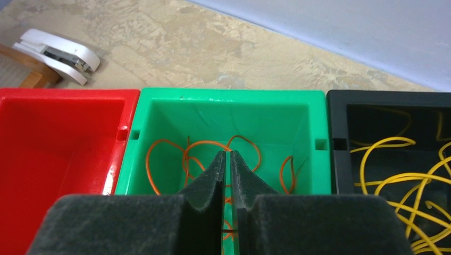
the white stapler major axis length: 0.093 m.
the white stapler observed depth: 0.264 m.
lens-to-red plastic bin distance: 0.205 m.
